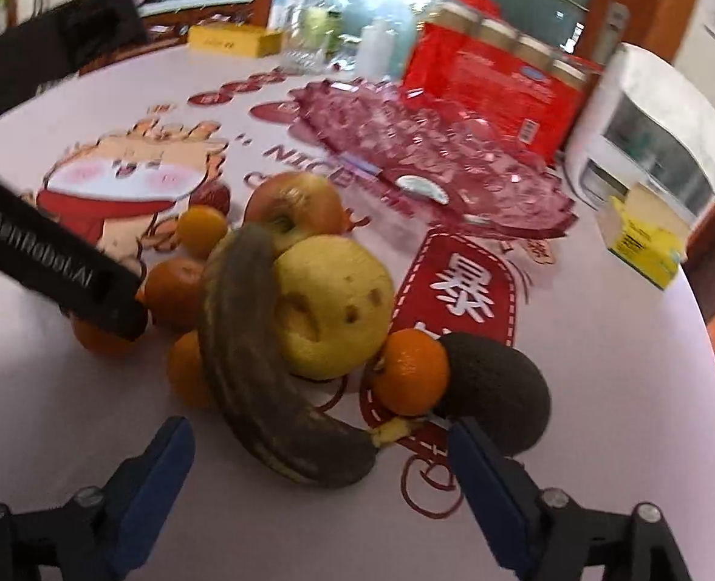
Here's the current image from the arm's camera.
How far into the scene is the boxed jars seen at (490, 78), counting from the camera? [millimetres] about 487 millimetres
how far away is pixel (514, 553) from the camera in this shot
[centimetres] about 6.2 centimetres
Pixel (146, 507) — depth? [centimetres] about 6.4 centimetres
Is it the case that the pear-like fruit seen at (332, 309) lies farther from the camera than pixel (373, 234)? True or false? false
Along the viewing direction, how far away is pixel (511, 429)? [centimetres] about 16.7 centimetres
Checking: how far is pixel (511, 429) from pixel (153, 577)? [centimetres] about 18.7 centimetres
